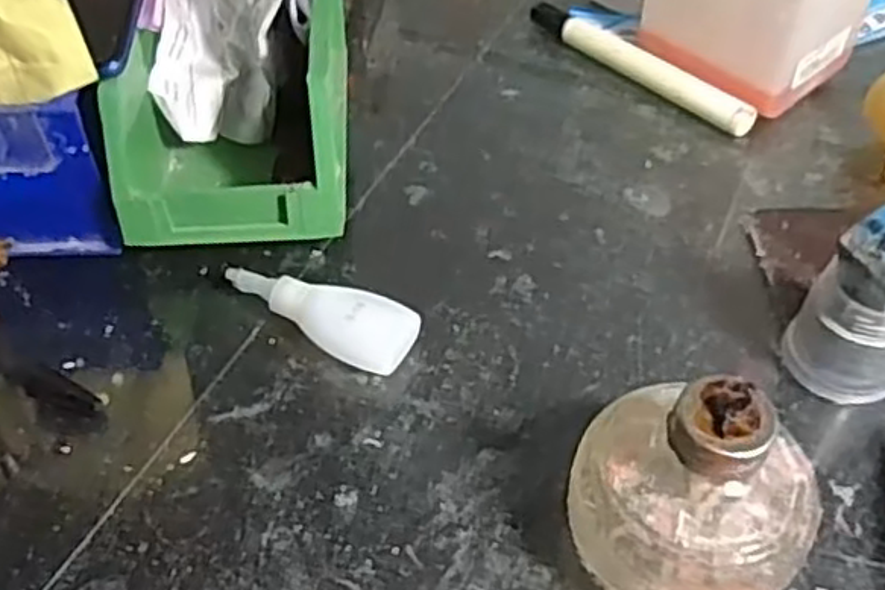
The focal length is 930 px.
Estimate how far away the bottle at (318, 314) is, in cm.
39.9
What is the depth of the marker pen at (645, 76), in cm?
50.1
